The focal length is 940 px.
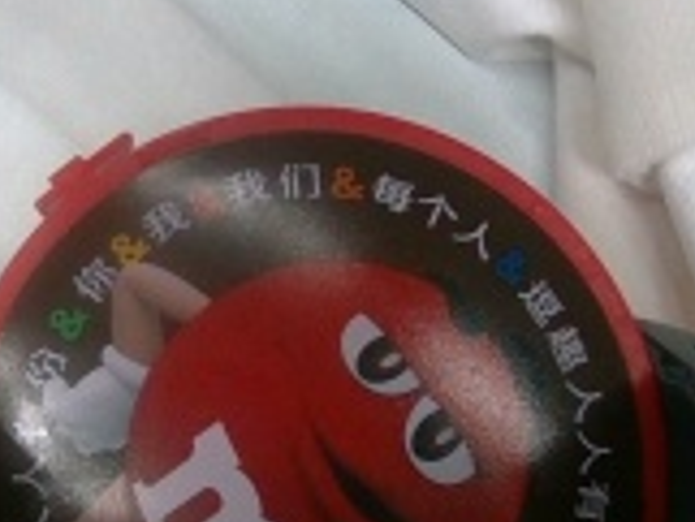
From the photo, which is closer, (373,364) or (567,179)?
(373,364)

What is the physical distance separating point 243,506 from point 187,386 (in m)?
0.012

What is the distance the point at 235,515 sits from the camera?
0.270 ft

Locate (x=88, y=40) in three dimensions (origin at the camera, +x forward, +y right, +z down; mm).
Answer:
(184, -51, -44)

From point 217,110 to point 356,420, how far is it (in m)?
0.115

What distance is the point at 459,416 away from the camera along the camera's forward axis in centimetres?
8.6

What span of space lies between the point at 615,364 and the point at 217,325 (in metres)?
0.036

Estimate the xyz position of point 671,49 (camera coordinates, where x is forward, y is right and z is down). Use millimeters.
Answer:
(156, 48, -32)

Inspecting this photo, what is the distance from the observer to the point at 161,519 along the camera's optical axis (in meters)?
0.081

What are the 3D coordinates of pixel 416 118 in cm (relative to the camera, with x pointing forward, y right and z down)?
(19.5, 1.3, -2.8)

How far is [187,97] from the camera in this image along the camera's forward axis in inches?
7.32

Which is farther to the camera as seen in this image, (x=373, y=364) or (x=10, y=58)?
(x=10, y=58)

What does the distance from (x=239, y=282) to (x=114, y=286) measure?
11 mm

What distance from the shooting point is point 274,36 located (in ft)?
0.631

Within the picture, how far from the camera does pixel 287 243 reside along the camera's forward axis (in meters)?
0.085

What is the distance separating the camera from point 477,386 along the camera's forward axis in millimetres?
86

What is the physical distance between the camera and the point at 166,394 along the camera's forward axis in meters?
0.082

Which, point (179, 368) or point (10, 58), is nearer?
point (179, 368)

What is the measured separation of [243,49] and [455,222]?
0.115m

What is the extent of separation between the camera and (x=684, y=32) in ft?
0.510
